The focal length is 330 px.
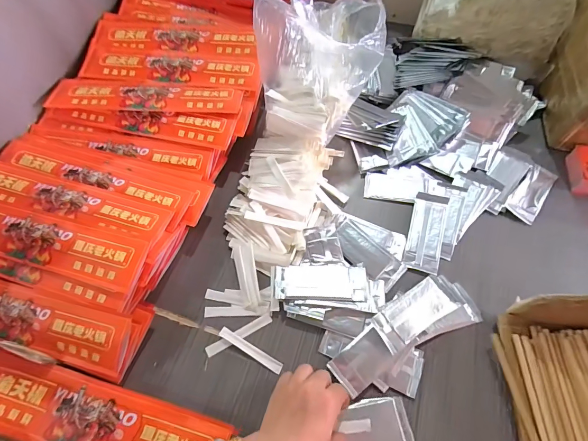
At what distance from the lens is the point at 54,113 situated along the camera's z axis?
575mm

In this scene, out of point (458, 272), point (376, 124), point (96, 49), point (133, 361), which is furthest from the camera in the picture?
point (96, 49)

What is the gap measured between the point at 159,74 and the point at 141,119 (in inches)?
3.65

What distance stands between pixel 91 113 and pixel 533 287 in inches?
29.52

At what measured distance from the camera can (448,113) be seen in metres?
0.565

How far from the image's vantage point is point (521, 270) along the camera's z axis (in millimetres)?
475

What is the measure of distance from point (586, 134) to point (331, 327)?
1.728ft

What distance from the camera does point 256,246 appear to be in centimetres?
48.3

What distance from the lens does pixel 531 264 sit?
0.479 meters

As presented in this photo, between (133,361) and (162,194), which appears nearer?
(133,361)

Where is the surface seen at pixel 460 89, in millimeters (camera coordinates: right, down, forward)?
(289, -229, 573)

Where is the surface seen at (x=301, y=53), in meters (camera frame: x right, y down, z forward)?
(0.010, -0.231, 0.457)

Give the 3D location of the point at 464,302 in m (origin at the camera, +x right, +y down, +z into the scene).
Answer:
(0.231, 0.112, 0.447)

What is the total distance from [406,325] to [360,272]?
0.297ft

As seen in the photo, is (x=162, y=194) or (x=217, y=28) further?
(x=217, y=28)

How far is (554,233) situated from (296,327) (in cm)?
41.1

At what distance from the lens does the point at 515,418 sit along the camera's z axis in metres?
0.383

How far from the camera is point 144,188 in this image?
1.613ft

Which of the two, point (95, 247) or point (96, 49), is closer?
point (95, 247)

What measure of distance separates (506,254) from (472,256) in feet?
0.172

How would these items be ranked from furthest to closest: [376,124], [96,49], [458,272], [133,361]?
[96,49]
[376,124]
[458,272]
[133,361]

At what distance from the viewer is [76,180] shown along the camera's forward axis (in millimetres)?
499

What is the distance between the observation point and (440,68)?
57.8 centimetres
